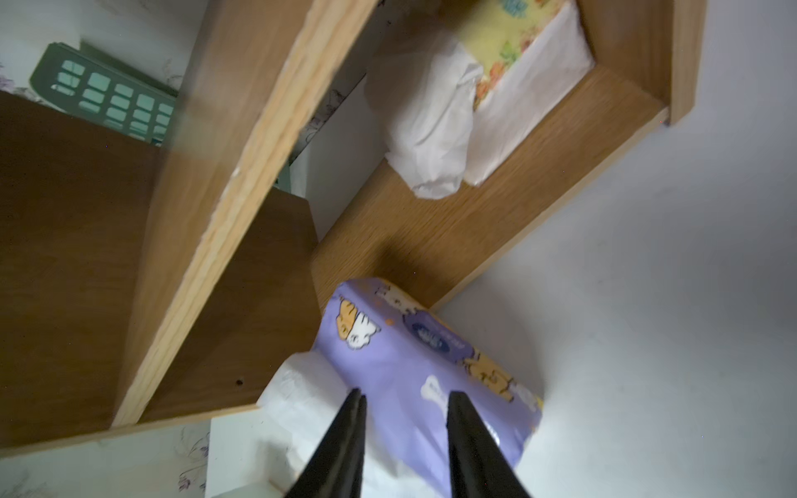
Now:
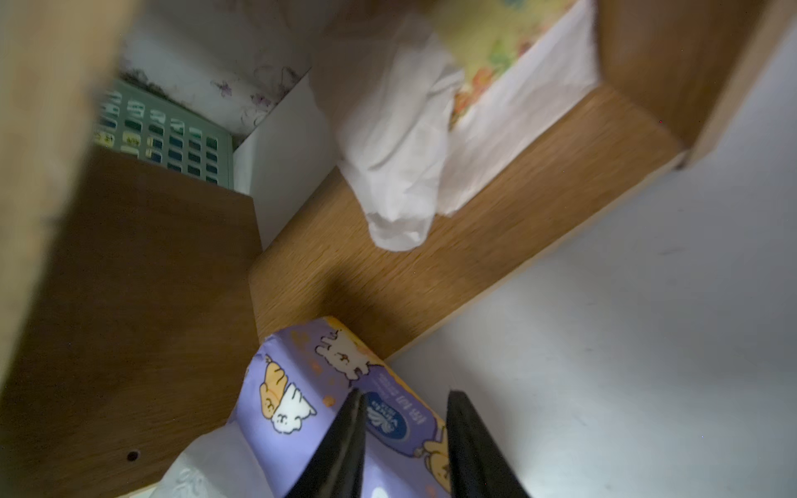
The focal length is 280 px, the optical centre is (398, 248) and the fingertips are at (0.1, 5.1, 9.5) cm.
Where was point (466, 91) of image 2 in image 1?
[485, 81]
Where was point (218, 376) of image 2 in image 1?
[292, 334]
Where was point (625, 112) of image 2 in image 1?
[616, 85]
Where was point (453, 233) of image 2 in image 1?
[481, 200]
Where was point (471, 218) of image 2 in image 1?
[496, 186]
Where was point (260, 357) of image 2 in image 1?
[335, 298]
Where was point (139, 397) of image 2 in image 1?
[239, 344]
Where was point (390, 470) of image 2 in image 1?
[439, 366]
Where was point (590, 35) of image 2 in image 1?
[578, 29]
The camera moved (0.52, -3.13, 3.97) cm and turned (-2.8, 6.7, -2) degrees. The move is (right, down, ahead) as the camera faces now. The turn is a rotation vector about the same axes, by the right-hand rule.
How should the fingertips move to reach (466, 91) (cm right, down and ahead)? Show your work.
In image 1: (485, 81)
Lens distortion: small, but non-square pixels can throw off triangulation
Estimated depth ≈ 12.1 cm
Right of the camera ≈ 2.9 cm
Down from the camera ≈ -6.3 cm
From the fingertips = (right, down, depth) - fingertips = (2.9, -6.3, 12.1) - (0.1, 5.1, 9.5) = (2.8, -11.4, 2.6) cm
Is that point where the fingertips would close? no
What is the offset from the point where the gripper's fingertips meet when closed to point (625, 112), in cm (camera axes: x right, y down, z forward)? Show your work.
In image 1: (616, 85)
Lens distortion: small
Corrected for the turn = (616, 85) rotated by (2.8, -6.7, 2) degrees = (578, 87)
Disparity in x = 578 - 625 = -47 px
Pixels from centre = 578 - 398 = 180 px
Depth = (focal length · move right - pixels from centre · move ahead) / disparity = (280 · 0.52 - 180 · 3.97) / (-47) = (145.6 - 714.6) / (-47) = -569 / (-47) = 12.1 cm
Right of the camera ≈ 9.8 cm
Down from the camera ≈ -5.5 cm
From the fingertips = (right, down, depth) - fingertips = (9.8, -5.5, 12.1) - (0.1, 5.1, 9.5) = (9.7, -10.6, 2.6) cm
Is that point where the fingertips would close? no
